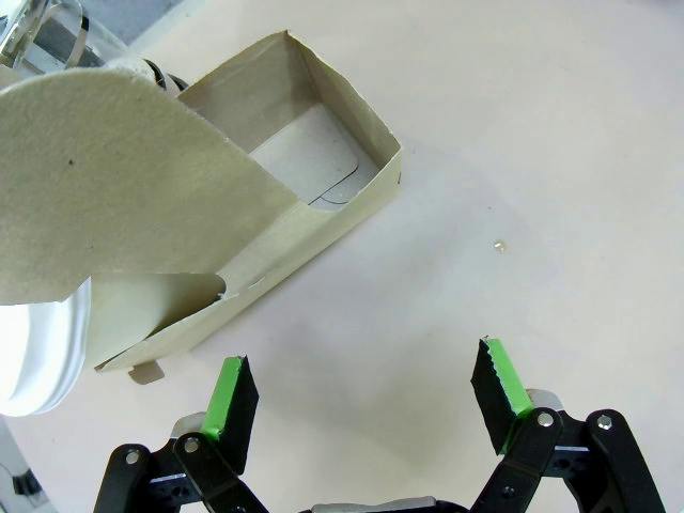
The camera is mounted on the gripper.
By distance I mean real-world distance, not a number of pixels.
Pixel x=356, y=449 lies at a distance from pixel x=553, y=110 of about 26.6 centimeters.
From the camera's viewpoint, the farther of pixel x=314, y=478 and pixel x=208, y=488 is pixel x=314, y=478.
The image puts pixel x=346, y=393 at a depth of 23.7 centimeters.
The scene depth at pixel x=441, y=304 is 23.2 centimeters.
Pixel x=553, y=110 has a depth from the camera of 22.7 centimeters.
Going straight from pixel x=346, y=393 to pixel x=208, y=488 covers 16.8 centimeters.
